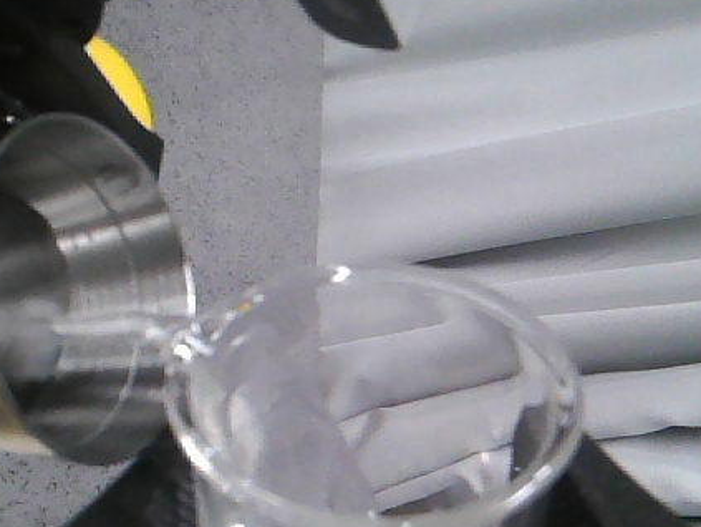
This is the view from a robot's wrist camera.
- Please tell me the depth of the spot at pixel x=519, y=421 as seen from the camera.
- ~116 mm.
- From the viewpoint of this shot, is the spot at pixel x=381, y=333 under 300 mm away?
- Yes.
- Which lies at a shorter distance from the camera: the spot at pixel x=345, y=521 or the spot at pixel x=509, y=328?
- The spot at pixel x=345, y=521.
